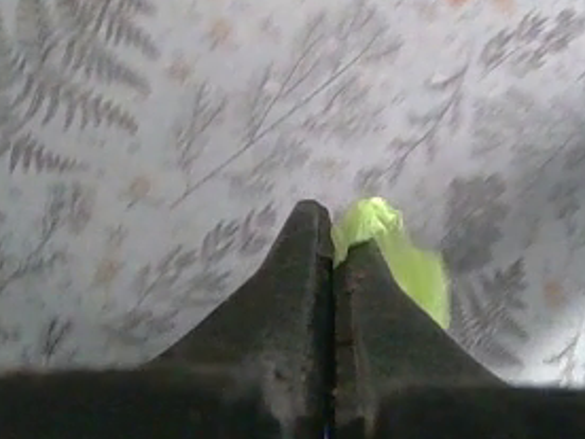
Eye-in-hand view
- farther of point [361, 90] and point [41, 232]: point [361, 90]
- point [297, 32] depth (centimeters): 43.4
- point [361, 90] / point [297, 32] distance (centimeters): 5.1
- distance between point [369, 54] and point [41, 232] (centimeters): 20.3
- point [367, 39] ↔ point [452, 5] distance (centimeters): 6.7
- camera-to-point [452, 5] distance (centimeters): 48.6
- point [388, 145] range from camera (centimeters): 47.4
